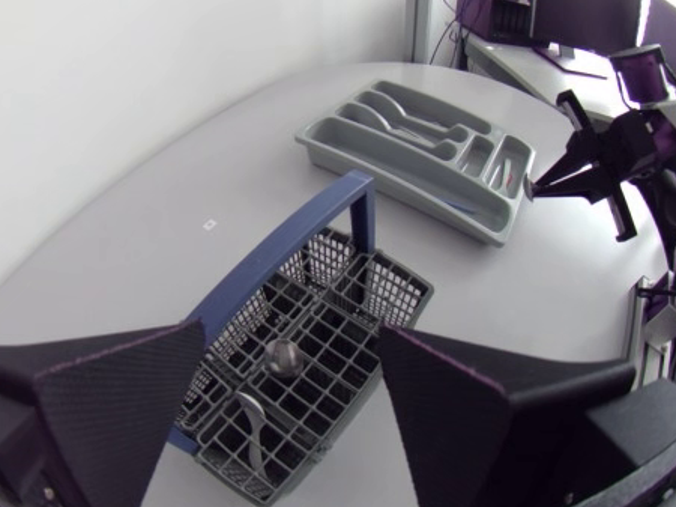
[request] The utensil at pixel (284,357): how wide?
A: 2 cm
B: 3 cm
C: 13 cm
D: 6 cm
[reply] B: 3 cm
